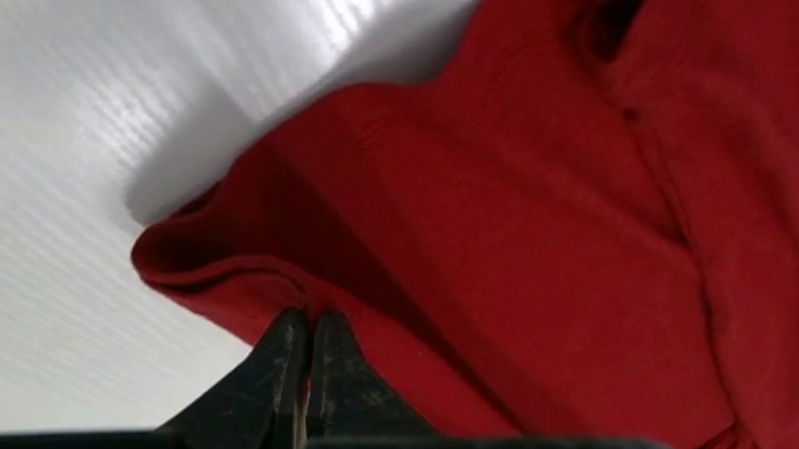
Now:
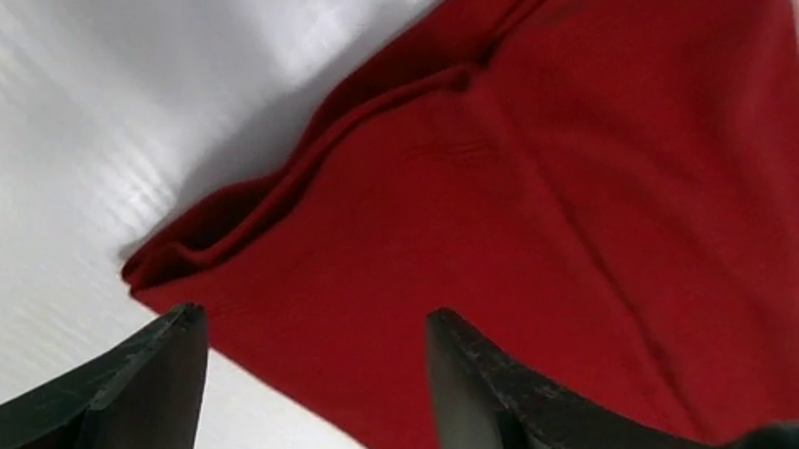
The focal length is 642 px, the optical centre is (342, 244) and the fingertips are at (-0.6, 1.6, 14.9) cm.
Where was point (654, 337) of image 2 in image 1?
[712, 291]
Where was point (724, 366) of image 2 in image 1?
[763, 326]
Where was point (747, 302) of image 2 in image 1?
out of view
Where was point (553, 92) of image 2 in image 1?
[697, 26]
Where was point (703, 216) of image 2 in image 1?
[796, 174]
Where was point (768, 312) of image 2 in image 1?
out of view
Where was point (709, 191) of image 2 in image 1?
out of view
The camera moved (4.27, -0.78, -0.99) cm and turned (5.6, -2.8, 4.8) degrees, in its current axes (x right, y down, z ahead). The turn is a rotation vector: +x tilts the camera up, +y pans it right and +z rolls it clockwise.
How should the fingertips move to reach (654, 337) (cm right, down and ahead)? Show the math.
In image 1: (712, 291)
Lens distortion: small
With the camera's turn undone = (712, 291) rotated by (-5.6, 2.8, -4.8) degrees = (764, 323)
Parallax in x = 764 - 654 = 110 px
Pixels from centre = 764 - 342 = 422 px
Depth = (focal length · move right - pixels from centre · move ahead) / parallax = (642 · 4.27 - 422 · (-0.99)) / 110 = (2741.34 - (-417.78)) / 110 = 3159.12 / 110 = 28.7 cm
Right of the camera ≈ 14.1 cm
Down from the camera ≈ 4.2 cm
From the fingertips = (right, down, depth) - fingertips = (14.1, 4.2, 28.7) - (-0.6, 1.6, 14.9) = (14.7, 2.6, 13.8) cm
Between the fingers? no
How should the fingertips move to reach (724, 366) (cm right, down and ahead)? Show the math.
In image 1: (763, 326)
Lens distortion: small
With the camera's turn undone = (763, 326) rotated by (-5.6, 2.8, -4.8) degrees = (825, 356)
Parallax in x = 825 - 724 = 101 px
Pixels from centre = 825 - 342 = 483 px
Depth = (focal length · move right - pixels from centre · move ahead) / parallax = (642 · 4.27 - 483 · (-0.99)) / 101 = (2741.34 - (-478.17)) / 101 = 3219.51 / 101 = 31.9 cm
Right of the camera ≈ 19.2 cm
Down from the camera ≈ 6.2 cm
From the fingertips = (right, down, depth) - fingertips = (19.2, 6.2, 31.9) - (-0.6, 1.6, 14.9) = (19.8, 4.6, 17.0) cm
Between the fingers? no
